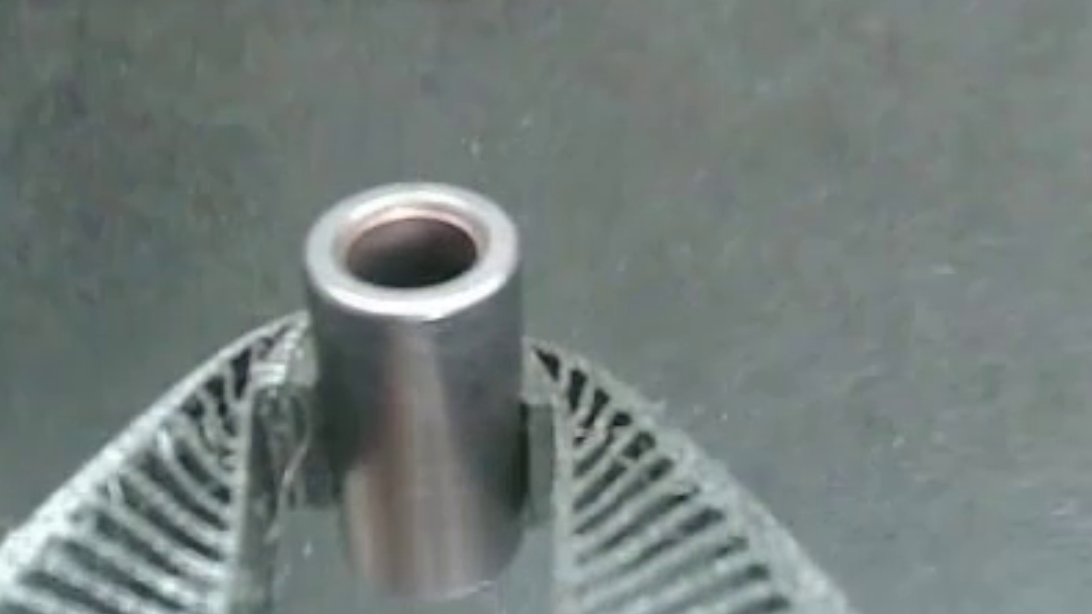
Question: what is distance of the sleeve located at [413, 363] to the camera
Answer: Estimated at 10.9 cm.

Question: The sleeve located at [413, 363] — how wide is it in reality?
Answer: About 1.9 cm, judging by the image.

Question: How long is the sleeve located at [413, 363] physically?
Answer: Looks like 4.1 cm.

